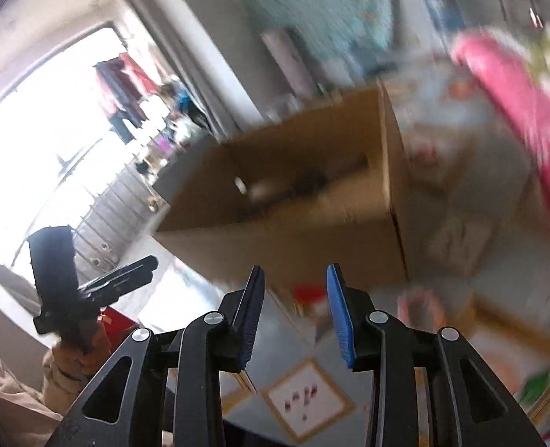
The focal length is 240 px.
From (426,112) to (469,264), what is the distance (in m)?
0.291

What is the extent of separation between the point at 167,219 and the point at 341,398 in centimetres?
29.4

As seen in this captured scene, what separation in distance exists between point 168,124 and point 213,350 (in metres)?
1.999

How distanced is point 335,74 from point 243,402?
213.9cm

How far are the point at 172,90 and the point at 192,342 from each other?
2.897m

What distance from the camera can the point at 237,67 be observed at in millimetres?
1504

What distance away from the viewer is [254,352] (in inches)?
8.76

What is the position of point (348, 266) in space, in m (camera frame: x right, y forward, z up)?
(0.057, 0.180, -0.034)

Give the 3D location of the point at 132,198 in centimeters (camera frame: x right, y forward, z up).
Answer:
(-153.0, 223.2, 24.7)

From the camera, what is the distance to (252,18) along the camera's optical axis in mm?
1496

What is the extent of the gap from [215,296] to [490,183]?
36.1cm

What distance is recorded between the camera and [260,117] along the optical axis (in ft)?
5.697

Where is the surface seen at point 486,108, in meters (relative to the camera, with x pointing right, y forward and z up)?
(0.308, 0.218, 0.169)

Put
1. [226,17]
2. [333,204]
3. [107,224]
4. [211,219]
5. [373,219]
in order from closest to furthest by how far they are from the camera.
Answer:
[373,219] < [333,204] < [211,219] < [226,17] < [107,224]

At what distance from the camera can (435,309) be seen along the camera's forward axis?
0.495 ft

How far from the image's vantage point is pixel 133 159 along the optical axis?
7.192 ft

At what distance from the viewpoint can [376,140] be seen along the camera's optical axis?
0.289 m

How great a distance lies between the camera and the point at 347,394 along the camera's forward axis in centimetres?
14.9

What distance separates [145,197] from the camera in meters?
2.324

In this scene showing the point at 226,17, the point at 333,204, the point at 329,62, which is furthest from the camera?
the point at 329,62

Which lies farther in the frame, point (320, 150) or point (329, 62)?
point (329, 62)

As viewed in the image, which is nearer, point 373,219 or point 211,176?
point 373,219

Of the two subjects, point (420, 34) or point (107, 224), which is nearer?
point (420, 34)
